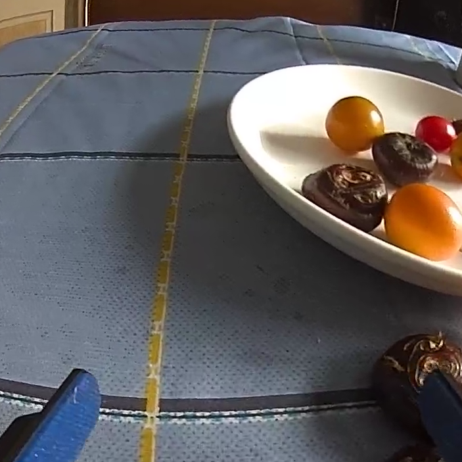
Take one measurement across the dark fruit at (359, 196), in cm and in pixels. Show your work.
Actual span ≈ 3.9 cm
Edges: (314, 172), (384, 210)
Apparent span = √((384 − 314)² + (210 − 172)²) = 80 px
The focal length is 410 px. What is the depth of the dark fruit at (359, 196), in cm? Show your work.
Depth = focal length × actual span / apparent span = 410 × 3.9 / 80 = 20.0 cm
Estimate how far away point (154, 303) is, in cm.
17.2
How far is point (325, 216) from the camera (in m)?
0.160
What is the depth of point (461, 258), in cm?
19.6
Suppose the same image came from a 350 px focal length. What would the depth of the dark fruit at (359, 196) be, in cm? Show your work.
Depth = focal length × actual span / apparent span = 350 × 3.9 / 80 = 17.1 cm
